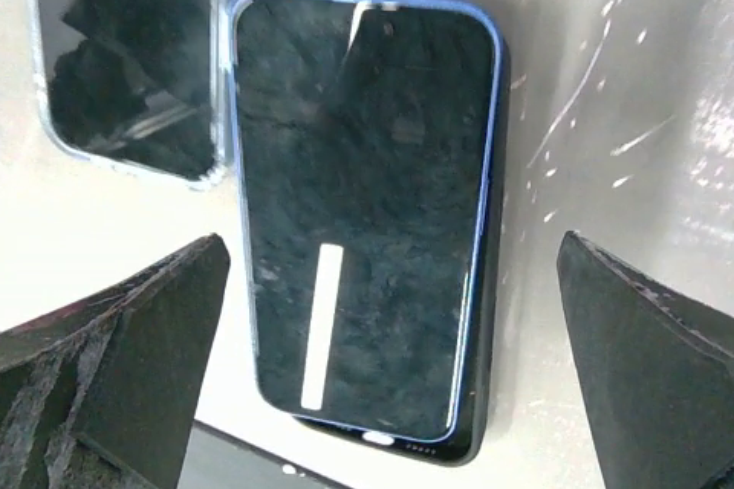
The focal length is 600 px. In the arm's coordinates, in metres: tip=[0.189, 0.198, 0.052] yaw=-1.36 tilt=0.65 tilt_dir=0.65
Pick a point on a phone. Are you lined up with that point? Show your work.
Phone: at (369, 93)
Where the gripper would land if it went straight down: (416, 218)
Offset right in the picture ≈ -0.012 m
Offset up in the picture ≈ 0.034 m
Picture right, in the arm's axes = (cos(yaw), sin(yaw)) = (cos(-1.36), sin(-1.36)) = (0.209, -0.978)
Picture up, in the arm's axes = (-sin(yaw), cos(yaw)) = (0.978, 0.209)
Move = offset right · picture right + offset up · picture up = -0.012 · (0.209, -0.978) + 0.034 · (0.978, 0.209) = (0.031, 0.019) m
Goal = tip + move = (0.189, 0.198) + (0.031, 0.019) = (0.220, 0.217) m
Length of the move = √(0.031² + 0.019²) = 0.036 m
Lined up (within 0.02 m)? 0.036 ≥ 0.02, so no
